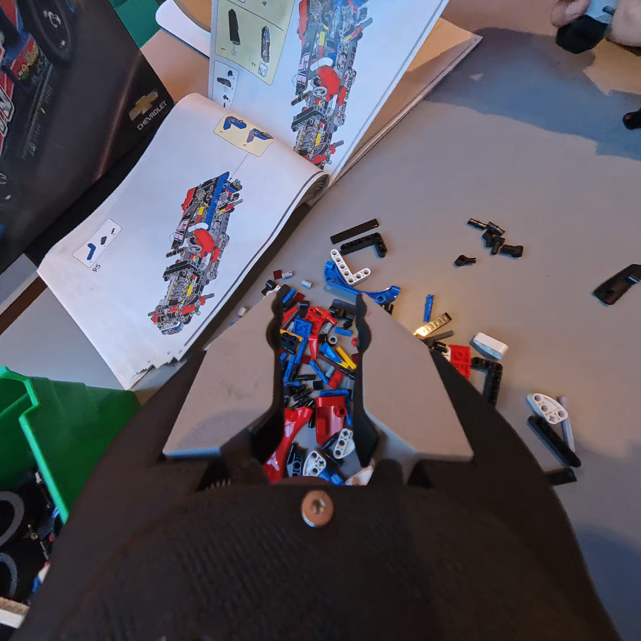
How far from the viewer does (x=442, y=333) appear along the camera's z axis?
22.8 cm

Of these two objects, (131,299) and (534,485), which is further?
(131,299)

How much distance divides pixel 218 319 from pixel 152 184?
0.169 metres

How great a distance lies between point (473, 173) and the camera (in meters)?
0.263

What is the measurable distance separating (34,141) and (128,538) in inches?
15.45

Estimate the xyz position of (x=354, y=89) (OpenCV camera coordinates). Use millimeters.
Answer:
(33, -227, 264)

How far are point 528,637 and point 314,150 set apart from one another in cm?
33.8

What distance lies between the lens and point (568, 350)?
216mm

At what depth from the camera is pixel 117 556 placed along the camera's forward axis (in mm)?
44

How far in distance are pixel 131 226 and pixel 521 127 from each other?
412 mm

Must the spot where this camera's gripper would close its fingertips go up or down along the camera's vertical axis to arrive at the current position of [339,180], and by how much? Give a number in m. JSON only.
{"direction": "up", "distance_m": 0.132}

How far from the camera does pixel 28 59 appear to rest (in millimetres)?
233

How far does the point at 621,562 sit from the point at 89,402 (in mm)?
388

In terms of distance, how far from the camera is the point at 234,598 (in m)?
0.040

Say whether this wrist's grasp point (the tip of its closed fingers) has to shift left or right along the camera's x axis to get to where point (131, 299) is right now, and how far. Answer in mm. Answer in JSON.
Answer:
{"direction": "left", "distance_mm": 189}

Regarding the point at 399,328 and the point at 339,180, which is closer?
the point at 399,328

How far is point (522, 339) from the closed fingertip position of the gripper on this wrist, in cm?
18.4

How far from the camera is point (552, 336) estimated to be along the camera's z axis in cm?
22.0

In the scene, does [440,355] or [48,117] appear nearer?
[440,355]

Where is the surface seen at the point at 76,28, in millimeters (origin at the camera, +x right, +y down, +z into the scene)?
(-218, -261, 241)

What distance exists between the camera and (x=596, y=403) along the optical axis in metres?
0.205

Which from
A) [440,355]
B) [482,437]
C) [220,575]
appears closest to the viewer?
[220,575]

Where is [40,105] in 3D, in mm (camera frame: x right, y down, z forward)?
(-264, -203, 254)

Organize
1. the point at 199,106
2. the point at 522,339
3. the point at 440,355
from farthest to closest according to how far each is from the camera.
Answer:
the point at 199,106
the point at 522,339
the point at 440,355

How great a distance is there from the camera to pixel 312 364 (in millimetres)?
234

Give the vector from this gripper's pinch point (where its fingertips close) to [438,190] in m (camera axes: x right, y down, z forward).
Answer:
(0.116, -0.112, 0.111)

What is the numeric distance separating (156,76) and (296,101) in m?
0.164
